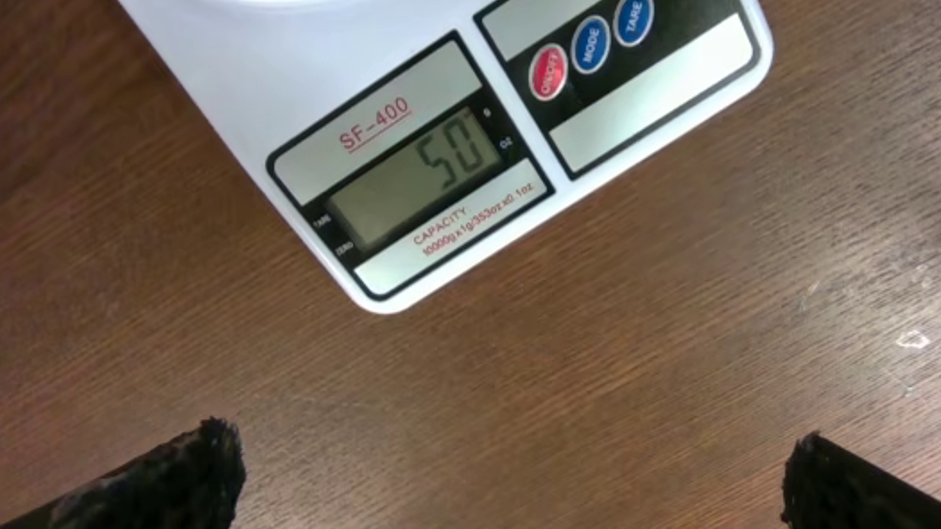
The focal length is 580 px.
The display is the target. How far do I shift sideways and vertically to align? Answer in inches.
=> left: 0.9 in; up: 0.9 in
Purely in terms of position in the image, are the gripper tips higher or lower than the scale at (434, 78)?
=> lower
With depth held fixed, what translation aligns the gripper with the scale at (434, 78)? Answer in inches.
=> left: 1.0 in; up: 1.8 in
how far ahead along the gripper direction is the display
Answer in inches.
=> around 3.9 in
